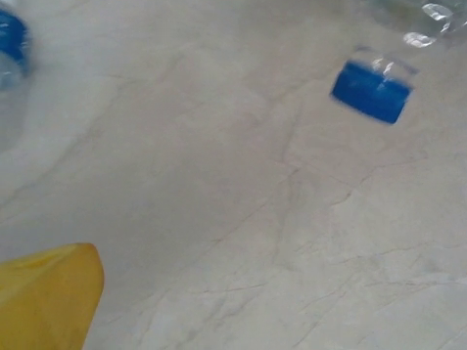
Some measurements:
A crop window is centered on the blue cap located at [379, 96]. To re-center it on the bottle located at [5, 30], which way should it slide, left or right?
left

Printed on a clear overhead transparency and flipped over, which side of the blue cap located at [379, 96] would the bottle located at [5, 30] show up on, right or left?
right

